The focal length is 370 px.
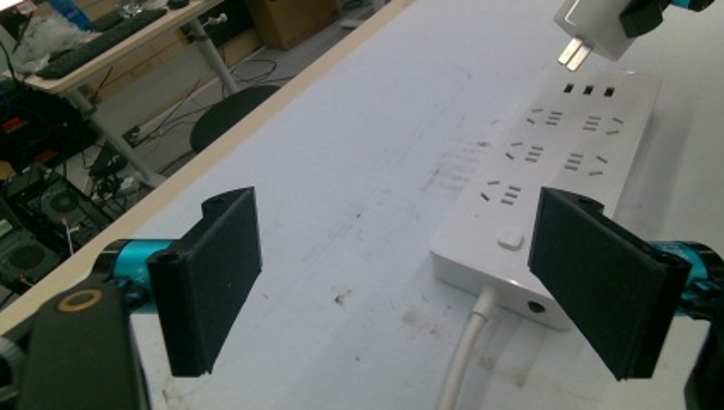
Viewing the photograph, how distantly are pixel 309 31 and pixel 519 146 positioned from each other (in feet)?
8.357

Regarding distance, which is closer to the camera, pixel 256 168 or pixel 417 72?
pixel 256 168

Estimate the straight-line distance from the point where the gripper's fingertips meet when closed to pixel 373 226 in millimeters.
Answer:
177

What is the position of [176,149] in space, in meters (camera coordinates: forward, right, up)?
(1.909, -0.960, 0.288)

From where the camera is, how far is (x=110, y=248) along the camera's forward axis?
8.0 cm

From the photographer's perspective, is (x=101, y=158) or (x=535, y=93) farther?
(x=101, y=158)

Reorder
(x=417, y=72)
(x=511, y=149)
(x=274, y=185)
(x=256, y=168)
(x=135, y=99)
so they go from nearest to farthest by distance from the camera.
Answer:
(x=511, y=149), (x=274, y=185), (x=256, y=168), (x=417, y=72), (x=135, y=99)

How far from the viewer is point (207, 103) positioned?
7.155 ft

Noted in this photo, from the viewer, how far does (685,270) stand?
0.063 meters

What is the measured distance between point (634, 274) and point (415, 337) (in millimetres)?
167

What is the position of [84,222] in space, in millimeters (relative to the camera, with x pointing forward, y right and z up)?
(1349, -1020, -65)

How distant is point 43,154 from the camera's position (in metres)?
2.051

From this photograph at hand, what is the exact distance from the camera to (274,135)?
0.428 metres

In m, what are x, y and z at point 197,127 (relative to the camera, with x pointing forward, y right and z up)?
(1.038, -0.464, 0.219)

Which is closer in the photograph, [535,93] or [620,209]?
[620,209]

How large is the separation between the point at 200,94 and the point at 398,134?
229.6cm

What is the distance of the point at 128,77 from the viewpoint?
5.119 ft

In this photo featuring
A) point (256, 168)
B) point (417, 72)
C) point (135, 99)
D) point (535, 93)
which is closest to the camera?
point (535, 93)

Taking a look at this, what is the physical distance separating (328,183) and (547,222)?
256mm

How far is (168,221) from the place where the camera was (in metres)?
0.372

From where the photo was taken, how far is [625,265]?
71 millimetres

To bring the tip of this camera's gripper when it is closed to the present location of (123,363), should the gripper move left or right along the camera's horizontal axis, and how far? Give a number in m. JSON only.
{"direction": "left", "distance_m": 0.041}

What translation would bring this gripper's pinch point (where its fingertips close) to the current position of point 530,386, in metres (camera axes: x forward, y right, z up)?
(0.074, 0.076, -0.085)

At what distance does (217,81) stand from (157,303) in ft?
8.496

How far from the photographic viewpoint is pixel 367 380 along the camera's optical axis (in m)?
0.211

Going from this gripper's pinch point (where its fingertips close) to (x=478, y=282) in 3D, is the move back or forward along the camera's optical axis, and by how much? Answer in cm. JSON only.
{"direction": "forward", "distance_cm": 10.1}

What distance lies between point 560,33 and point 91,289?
0.485m
